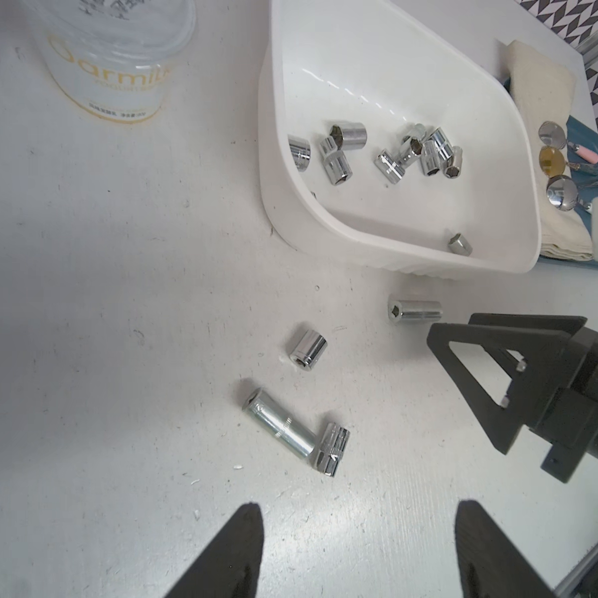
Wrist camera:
Q1. Along the approach direction, how far must the gripper still advance to reach the stubby chrome socket @ <333, 156> in centimeters? Leave out the unit.
A1. 22.9

Q2. How do I reposition the tool tip sideways and up or down so it's aimed at the stubby chrome socket @ <333, 156> in centimeters? Leave out the unit. Count right and up as positive.
A2. (-0.2, 7.3)

